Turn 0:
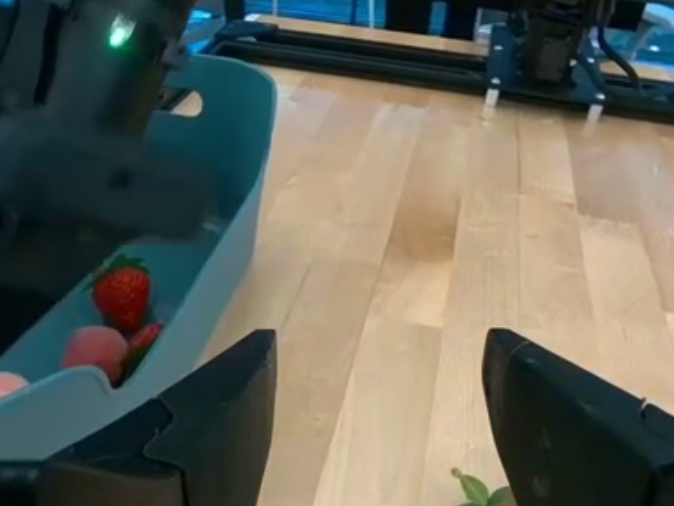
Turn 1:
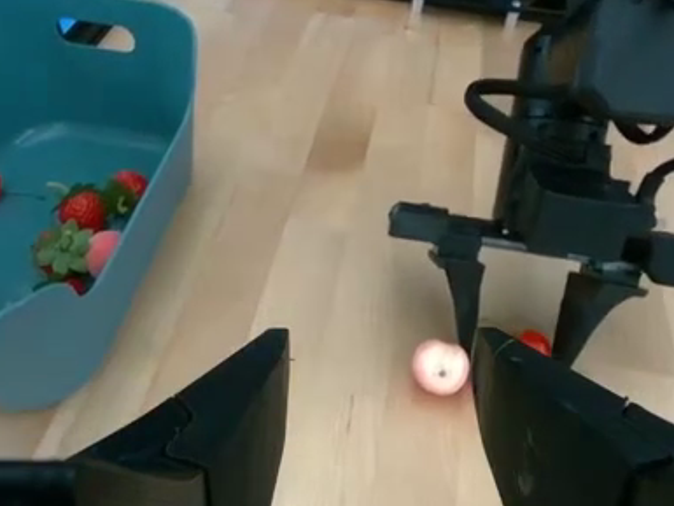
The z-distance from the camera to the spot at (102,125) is 0.470 m.
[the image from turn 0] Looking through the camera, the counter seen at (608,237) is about 0.433 m away.
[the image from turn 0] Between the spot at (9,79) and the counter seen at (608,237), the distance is 0.402 m.
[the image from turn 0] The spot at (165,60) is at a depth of 0.220 m.
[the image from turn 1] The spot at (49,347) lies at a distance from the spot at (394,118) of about 0.353 m.
